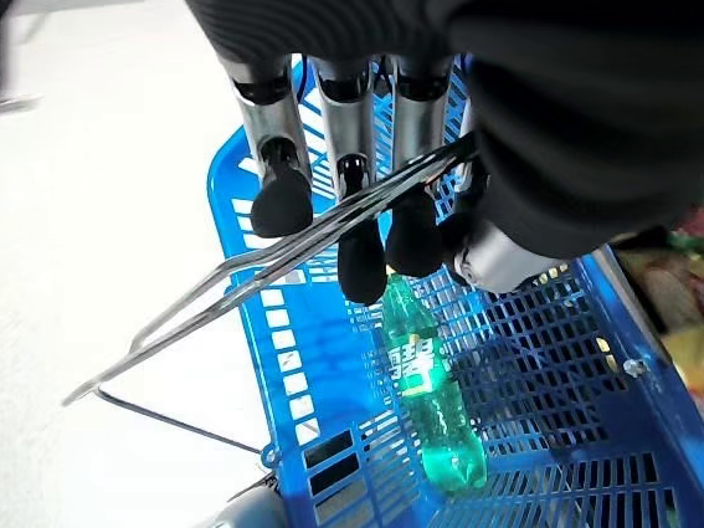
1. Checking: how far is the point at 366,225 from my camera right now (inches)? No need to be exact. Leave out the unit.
5
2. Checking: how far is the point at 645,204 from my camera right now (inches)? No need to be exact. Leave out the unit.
3
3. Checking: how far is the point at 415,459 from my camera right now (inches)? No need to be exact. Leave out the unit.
16
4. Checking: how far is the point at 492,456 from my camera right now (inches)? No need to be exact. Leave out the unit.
16
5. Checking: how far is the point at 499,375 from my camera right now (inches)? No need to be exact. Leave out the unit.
17
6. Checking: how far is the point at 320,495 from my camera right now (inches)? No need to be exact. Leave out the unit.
13
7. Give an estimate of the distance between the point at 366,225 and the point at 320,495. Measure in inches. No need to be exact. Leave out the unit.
11
